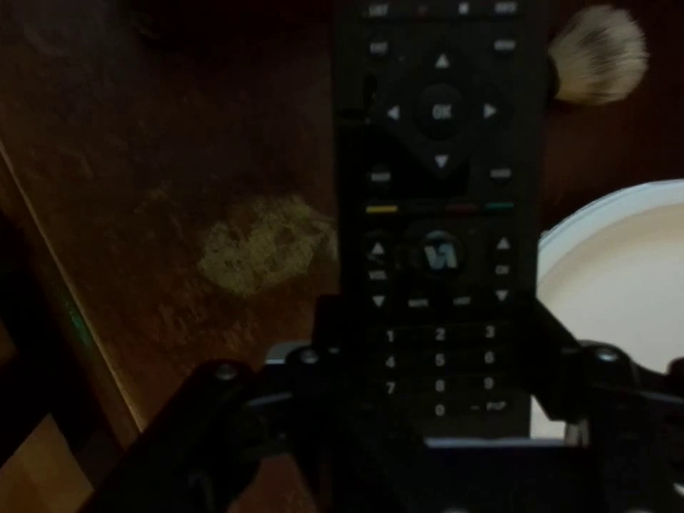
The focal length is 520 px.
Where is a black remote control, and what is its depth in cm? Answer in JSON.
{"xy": [440, 66], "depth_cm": 13.8}
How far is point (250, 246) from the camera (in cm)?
30.1
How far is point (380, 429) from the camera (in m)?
0.09
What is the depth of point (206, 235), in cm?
29.5
